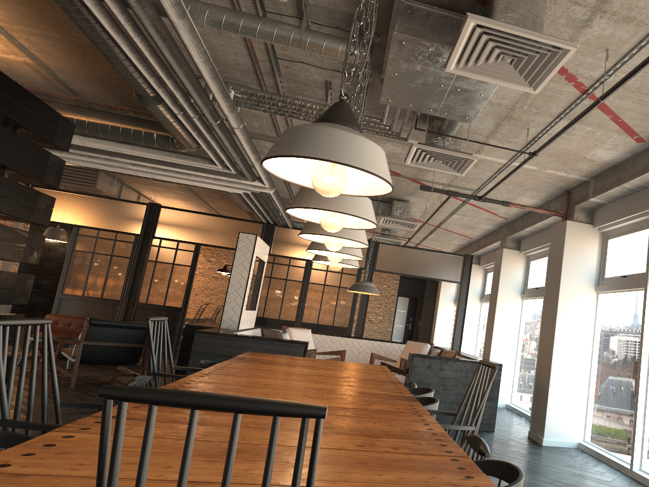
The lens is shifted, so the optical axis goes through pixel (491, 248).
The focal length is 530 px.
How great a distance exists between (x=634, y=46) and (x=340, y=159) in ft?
8.69

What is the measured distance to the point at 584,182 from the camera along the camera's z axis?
6315 mm

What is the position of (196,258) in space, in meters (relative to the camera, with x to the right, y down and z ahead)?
(-5.91, 0.19, 10.56)

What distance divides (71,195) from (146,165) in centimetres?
379

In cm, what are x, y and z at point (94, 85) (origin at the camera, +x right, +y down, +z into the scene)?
(-392, -161, 519)

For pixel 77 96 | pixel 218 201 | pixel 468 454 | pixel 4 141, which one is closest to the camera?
pixel 468 454

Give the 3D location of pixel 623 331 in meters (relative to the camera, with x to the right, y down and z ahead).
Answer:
(1.46, 0.91, 5.83)

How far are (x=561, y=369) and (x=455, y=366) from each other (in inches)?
51.0

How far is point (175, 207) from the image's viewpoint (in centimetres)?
1183

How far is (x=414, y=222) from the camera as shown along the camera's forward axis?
8.19 m

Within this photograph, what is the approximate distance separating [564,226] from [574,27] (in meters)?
3.48

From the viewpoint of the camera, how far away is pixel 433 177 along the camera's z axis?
20.6ft

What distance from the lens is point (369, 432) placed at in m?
1.88

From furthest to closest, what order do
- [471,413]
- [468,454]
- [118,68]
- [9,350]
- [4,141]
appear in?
[9,350]
[4,141]
[118,68]
[471,413]
[468,454]

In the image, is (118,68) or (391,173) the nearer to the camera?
(118,68)

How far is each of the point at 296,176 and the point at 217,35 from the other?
9.99ft

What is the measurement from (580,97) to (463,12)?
1.29 m

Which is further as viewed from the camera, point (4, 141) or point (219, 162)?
point (219, 162)

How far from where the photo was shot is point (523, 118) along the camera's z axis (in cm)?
469

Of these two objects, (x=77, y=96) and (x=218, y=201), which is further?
(x=218, y=201)

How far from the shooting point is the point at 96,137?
697cm

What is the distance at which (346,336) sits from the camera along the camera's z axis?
9.47 meters

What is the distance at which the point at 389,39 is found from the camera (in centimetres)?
362
